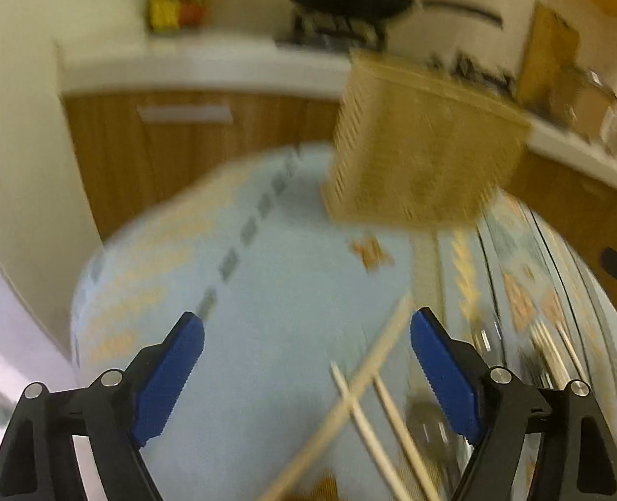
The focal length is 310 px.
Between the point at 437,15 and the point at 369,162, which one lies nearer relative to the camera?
the point at 369,162

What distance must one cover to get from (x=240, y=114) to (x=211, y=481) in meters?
0.431

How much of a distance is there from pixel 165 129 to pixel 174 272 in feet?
0.991

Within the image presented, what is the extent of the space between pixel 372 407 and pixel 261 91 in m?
0.396

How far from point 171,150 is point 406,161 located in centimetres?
36.9

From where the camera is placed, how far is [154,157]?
44.0 cm

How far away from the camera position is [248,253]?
0.243 m

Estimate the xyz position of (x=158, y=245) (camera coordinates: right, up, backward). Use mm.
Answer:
(-123, 3, -230)

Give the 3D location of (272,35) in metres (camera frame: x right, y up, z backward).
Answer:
(-0.088, 0.521, -0.606)

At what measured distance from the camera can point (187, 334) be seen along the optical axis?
0.315ft

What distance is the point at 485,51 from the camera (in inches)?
32.06

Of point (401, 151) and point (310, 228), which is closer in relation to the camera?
point (401, 151)

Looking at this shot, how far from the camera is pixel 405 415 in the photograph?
16.8cm

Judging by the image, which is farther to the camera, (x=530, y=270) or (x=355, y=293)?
(x=530, y=270)

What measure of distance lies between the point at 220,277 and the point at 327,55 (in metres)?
0.395

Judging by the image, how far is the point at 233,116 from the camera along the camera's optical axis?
40.7 centimetres

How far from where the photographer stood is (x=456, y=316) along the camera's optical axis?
231 mm

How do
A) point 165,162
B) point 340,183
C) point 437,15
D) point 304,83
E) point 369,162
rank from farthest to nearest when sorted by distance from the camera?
point 437,15 > point 165,162 > point 304,83 > point 340,183 > point 369,162

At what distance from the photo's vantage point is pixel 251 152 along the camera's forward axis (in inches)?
17.87

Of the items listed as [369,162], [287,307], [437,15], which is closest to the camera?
[287,307]

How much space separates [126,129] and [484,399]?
523 mm

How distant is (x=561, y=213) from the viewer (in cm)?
62.0

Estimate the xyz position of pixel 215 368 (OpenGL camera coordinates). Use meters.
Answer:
(-0.057, -0.073, -0.172)
